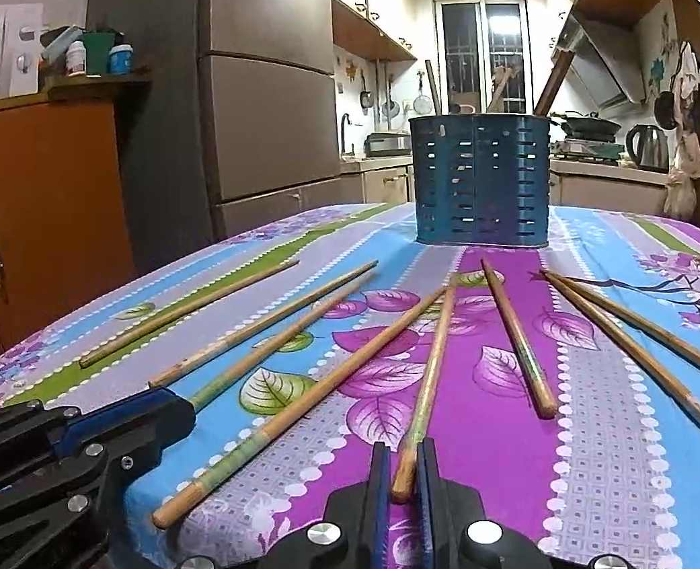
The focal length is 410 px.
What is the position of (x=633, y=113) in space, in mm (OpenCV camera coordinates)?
(1498, -1018, 1752)

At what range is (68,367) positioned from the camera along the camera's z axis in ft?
0.779

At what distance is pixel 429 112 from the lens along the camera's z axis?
10.635 ft

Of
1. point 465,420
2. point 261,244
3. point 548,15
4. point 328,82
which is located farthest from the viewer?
point 548,15

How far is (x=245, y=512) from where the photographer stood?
11.0 centimetres

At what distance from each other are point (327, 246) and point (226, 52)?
65.0cm

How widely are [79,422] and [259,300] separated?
18.9 cm

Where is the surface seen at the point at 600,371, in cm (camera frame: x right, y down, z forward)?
(11.5, 3.8, 16.3)

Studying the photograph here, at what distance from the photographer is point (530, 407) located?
14.6 centimetres

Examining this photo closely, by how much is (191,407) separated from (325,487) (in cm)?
7.0

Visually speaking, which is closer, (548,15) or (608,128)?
(608,128)

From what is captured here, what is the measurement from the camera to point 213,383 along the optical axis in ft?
0.629

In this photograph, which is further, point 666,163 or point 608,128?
point 608,128

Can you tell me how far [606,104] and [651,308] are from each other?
253.8 cm

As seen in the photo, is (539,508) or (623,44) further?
(623,44)

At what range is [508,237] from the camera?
0.402 m

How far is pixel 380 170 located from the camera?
191.6cm

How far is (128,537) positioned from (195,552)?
0.037 m

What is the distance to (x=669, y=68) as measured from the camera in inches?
48.20

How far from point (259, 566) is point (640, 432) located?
5.40 inches

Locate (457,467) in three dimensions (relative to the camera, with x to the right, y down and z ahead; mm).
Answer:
(34, 59, 122)

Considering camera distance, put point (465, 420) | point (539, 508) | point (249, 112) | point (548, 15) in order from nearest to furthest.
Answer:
point (539, 508) < point (465, 420) < point (249, 112) < point (548, 15)

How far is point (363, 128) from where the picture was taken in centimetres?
308.4
